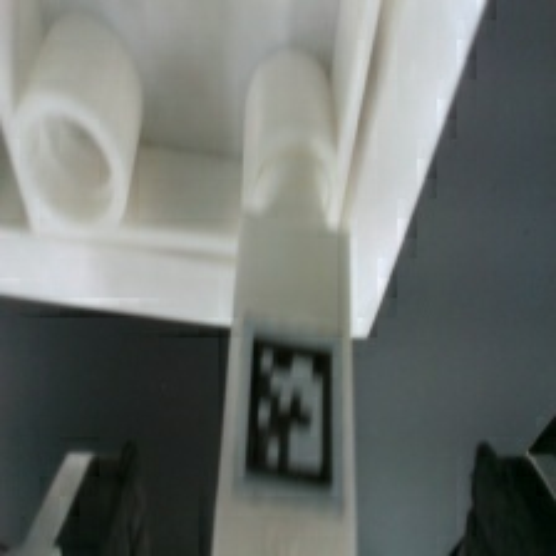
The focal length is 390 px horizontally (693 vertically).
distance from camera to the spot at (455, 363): 22 cm.
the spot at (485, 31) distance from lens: 13 cm.
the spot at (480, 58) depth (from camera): 14 cm.
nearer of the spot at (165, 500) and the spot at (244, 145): The spot at (244, 145).
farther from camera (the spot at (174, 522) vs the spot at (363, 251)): The spot at (174, 522).
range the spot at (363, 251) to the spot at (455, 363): 11 cm.
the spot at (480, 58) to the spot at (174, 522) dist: 27 cm.
